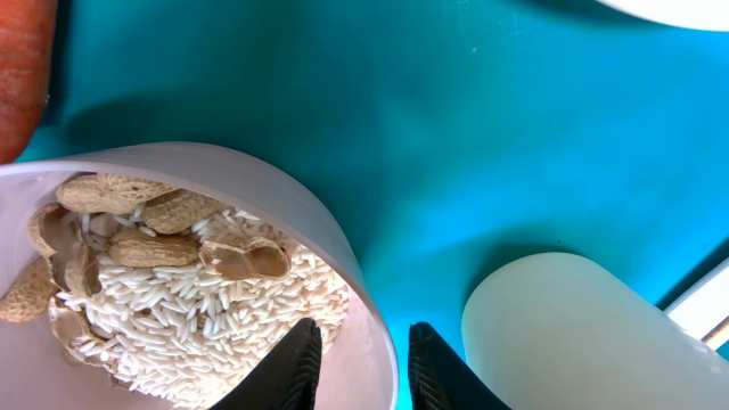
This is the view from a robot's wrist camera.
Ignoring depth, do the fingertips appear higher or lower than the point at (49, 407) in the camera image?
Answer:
Higher
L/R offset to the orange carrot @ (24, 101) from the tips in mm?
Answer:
84 mm to the left
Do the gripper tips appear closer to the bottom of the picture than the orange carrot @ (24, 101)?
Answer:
Yes
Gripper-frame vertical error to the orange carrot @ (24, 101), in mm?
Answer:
55 mm up
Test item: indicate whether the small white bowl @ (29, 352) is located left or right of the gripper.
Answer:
Left
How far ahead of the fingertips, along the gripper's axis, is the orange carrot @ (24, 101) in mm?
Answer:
22 mm
